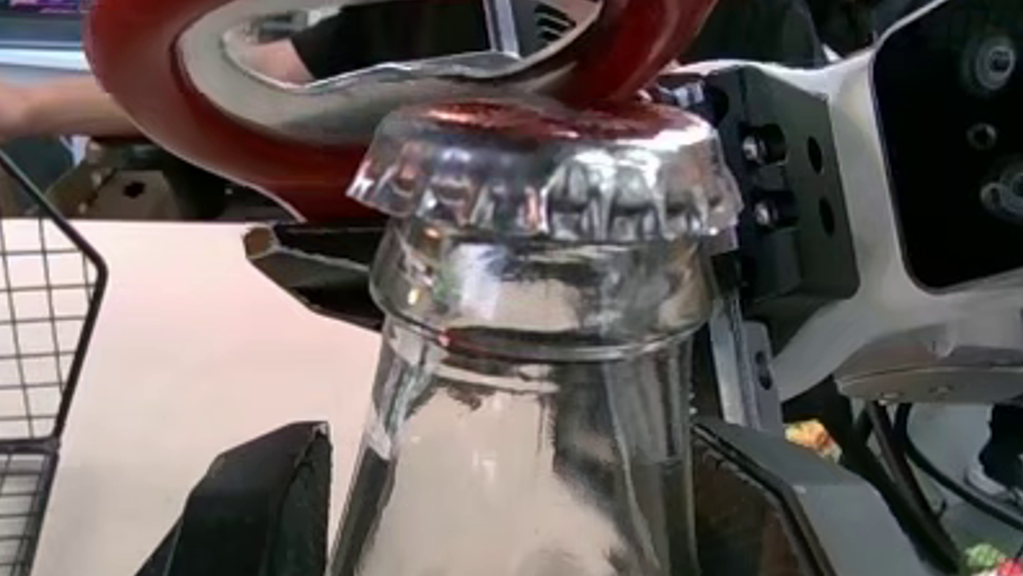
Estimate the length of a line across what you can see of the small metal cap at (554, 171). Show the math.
Physical size ≈ 3.0 cm
Edges: (363, 167), (732, 176)
Apparent size = sqrt((732 - 363)^2 + (176 - 167)^2) = 369 px
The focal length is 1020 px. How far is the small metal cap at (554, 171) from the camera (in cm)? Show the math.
Distance = focal length * physical size / apparent size = 1020 * 3.0 / 369 = 8.3 cm
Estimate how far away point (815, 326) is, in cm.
17.9
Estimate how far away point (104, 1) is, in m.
0.069
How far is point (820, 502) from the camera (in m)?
0.080
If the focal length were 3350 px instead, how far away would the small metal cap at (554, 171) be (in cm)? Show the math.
Distance = focal length * physical size / apparent size = 3350 * 3.0 / 369 = 27.2 cm
